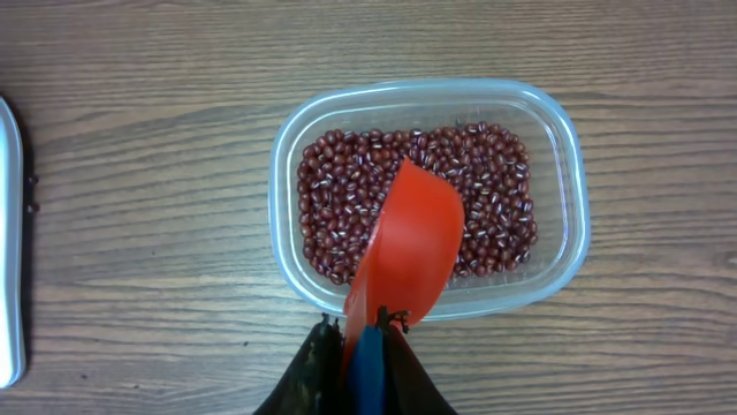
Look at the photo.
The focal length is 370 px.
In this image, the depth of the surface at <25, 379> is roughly 24.5 centimetres.
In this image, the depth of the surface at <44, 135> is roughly 26.3 centimetres.
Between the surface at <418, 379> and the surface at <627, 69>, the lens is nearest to the surface at <418, 379>.
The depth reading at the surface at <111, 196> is 25.8 centimetres.
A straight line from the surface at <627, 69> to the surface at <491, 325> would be 20.9 centimetres long.
